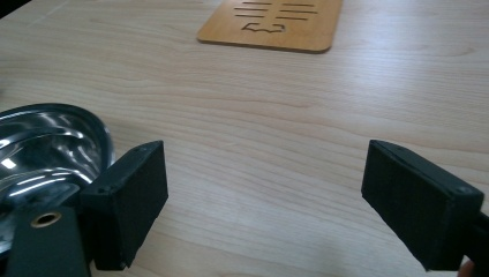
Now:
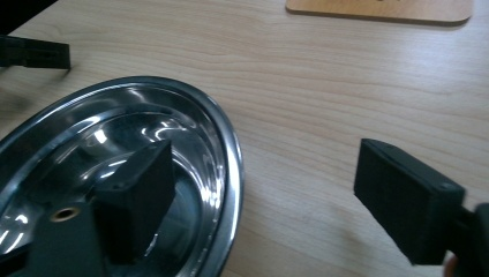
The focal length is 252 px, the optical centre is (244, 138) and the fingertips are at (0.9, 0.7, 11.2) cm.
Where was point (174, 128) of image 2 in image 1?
[80, 146]
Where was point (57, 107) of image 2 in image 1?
out of view
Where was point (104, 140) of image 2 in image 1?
[14, 160]
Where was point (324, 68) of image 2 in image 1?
[220, 89]
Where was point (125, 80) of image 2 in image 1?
[30, 107]
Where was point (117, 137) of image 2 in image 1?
[27, 158]
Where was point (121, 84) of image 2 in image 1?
[27, 111]
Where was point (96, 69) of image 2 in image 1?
[19, 96]
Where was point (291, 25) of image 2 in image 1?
[199, 53]
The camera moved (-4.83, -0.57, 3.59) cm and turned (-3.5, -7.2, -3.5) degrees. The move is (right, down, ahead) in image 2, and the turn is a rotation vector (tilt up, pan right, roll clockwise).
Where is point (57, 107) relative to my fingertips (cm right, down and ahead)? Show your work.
In image 1: out of view, so can't triangulate
Estimated depth ~ 13.9 cm
Right of the camera = (x - centre x) * depth / focal length = (57 - 244) * 13.9 / 252 = -10.3 cm
Down from the camera = (y - centre y) * depth / focal length = (107 - 138) * 13.9 / 252 = -1.7 cm
Offset = (right, down, depth) - fingertips = (-10.3, -1.7, 13.9) - (0.9, 0.7, 11.2) = (-11.2, -2.4, 2.7) cm
Between the fingers? no
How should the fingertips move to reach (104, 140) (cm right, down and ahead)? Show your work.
In image 1: (14, 160)
Lens distortion: small
With the camera's turn undone = (14, 160) rotated by (3.5, 7.2, 3.5) degrees = (66, 131)
Shift in x = 66 - 104 = -38 px
Pixels from centre = 66 - 244 = -178 px
Depth = (focal length * move right - pixels from centre * move ahead) / shift = (252 * (-4.83) - (-178) * 3.59) / (-38) = (-1217.16 - (-639.02)) / (-38) = -578.14 / (-38) = 15.2 cm
Right of the camera = (x - centre x) * depth / focal length = (104 - 244) * 15.2 / 252 = -8.4 cm
Down from the camera = (y - centre y) * depth / focal length = (140 - 138) * 15.2 / 252 = 0.1 cm
Offset = (right, down, depth) - fingertips = (-8.4, 0.1, 15.2) - (0.9, 0.7, 11.2) = (-9.3, -0.6, 4.0) cm
Between the fingers? no
